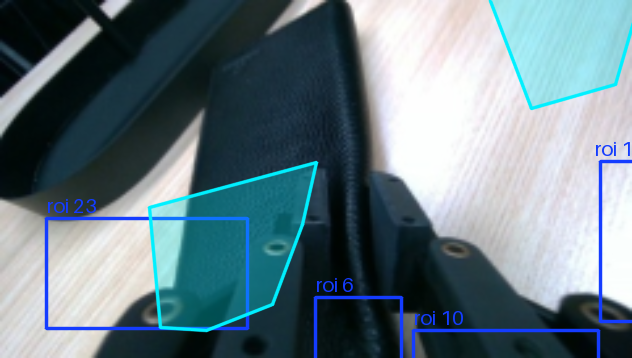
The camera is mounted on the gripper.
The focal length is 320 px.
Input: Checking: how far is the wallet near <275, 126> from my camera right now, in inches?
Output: The distance from the camera to the wallet near <275, 126> is 6.3in.
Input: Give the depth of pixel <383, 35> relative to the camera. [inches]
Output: By my estimate, pixel <383, 35> is 7.5in from the camera.
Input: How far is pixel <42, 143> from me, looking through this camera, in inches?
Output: The depth of pixel <42, 143> is 10.5in.
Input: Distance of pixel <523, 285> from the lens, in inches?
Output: The estimated depth of pixel <523, 285> from the camera is 4.0in.
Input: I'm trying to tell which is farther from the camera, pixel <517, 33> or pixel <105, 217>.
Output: Depth comparison of pixel <517, 33> and pixel <105, 217>: the farther is pixel <105, 217>.
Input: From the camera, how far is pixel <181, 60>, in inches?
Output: Seen from the camera, pixel <181, 60> lies at a depth of 10.6in.
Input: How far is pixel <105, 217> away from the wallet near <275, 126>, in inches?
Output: The direct distance between pixel <105, 217> and the wallet near <275, 126> works out to 5.1in.
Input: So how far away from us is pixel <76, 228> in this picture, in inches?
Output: The photo places pixel <76, 228> at a depth of 8.1in.
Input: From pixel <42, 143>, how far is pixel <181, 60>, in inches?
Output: Straight-line distance, pixel <42, 143> to pixel <181, 60>: 5.3in.
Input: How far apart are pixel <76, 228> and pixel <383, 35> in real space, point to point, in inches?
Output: The 3D distance between pixel <76, 228> and pixel <383, 35> comes to 8.9in.
